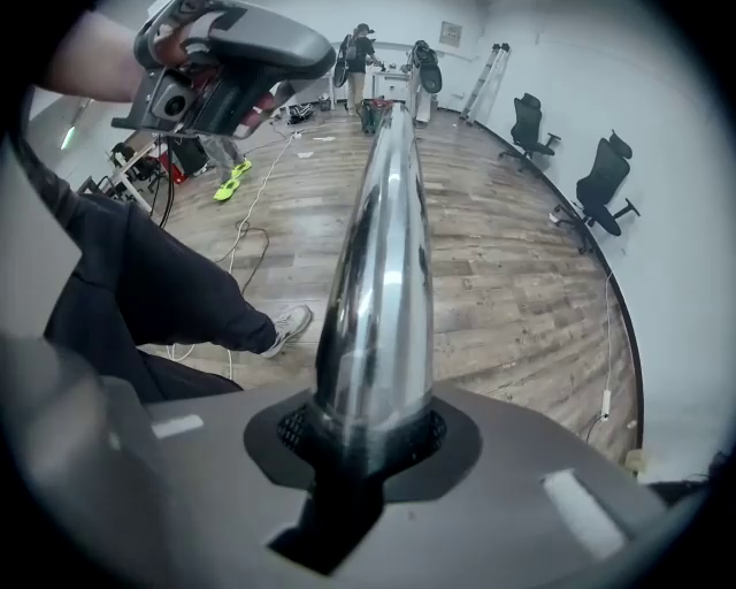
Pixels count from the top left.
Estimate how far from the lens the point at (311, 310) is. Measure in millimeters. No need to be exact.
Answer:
Approximately 787 mm
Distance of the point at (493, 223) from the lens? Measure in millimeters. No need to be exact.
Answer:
Approximately 1098 mm
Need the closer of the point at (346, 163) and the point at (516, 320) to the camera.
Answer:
The point at (516, 320)
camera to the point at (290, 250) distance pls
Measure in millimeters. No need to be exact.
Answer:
Approximately 936 mm
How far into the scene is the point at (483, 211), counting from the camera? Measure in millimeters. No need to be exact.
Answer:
Approximately 1153 mm
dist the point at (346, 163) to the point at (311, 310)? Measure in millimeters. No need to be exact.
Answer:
Approximately 1391 mm
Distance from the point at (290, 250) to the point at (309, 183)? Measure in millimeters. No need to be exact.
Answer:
Approximately 699 mm
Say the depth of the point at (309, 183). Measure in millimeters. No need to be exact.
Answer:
Approximately 1237 mm
